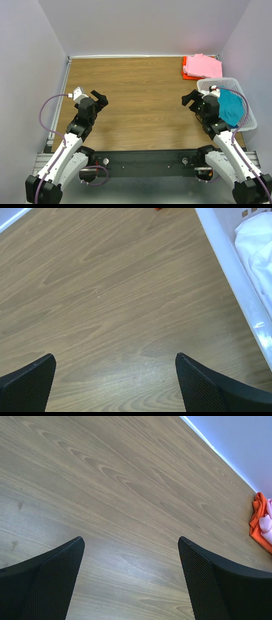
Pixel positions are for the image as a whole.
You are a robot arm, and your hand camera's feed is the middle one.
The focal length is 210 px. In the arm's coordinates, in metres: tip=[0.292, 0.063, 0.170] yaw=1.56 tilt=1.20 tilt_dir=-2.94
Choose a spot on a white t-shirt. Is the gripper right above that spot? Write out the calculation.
White t-shirt: at (267, 262)
Where the gripper would land: (173, 372)
Offset right in the image ~ 0.118 m
Offset up in the image ~ 0.093 m
Image right, in the arm's axes = (cos(yaw), sin(yaw)) = (cos(1.56), sin(1.56)) = (0.011, 1.000)
Image up, in the arm's axes = (-sin(yaw), cos(yaw)) = (-1.000, 0.011)
Move = offset right * image right + offset up * image up = 0.118 * (0.011, 1.000) + 0.093 * (-1.000, 0.011) = (-0.092, 0.119) m
Goal = tip + move = (0.292, 0.063) + (-0.092, 0.119) = (0.200, 0.182) m
Distance to move = sqrt((-0.092)**2 + 0.119**2) = 0.150 m
Lined up (within 0.02 m)? 0.150 >= 0.02, so no
